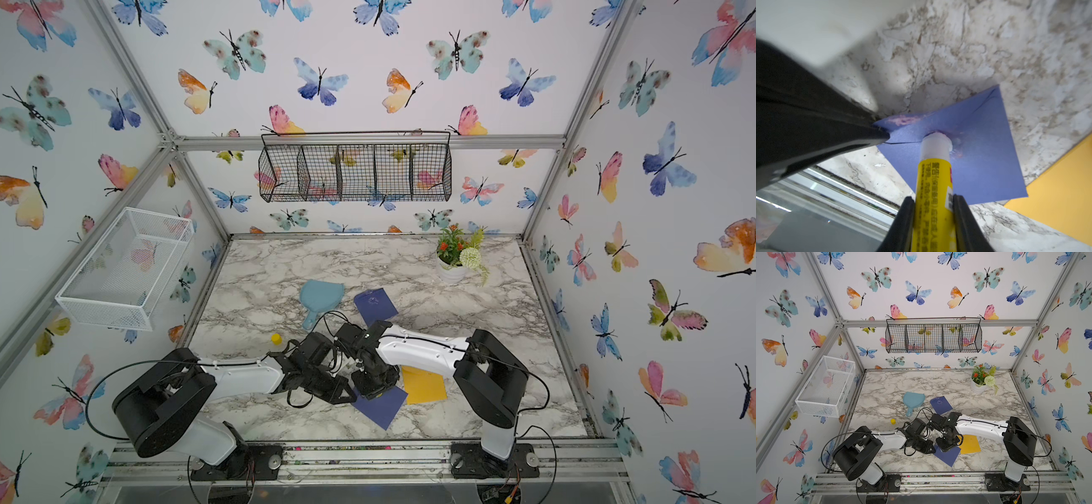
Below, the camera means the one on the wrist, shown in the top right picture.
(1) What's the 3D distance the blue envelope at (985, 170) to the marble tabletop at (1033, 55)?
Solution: Approx. 90mm
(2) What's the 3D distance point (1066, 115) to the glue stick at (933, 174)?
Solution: Approx. 99mm
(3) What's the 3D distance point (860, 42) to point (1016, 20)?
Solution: Approx. 95mm
